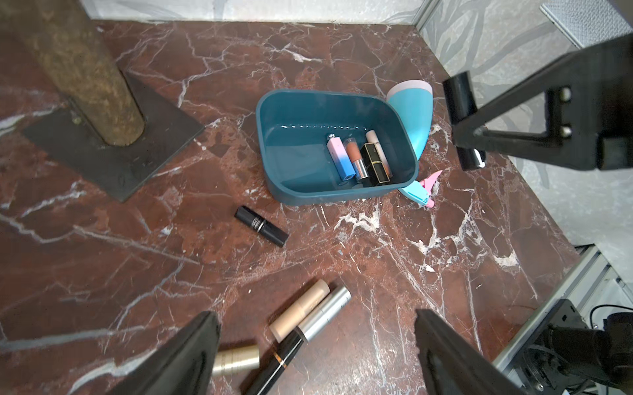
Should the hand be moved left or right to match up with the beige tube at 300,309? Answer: Hmm, left.
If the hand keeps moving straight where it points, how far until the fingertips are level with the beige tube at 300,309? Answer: 119 millimeters in the pointing direction.
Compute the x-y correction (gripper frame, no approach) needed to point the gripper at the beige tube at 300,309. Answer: Move 18 millimeters to the left and 147 millimeters down.
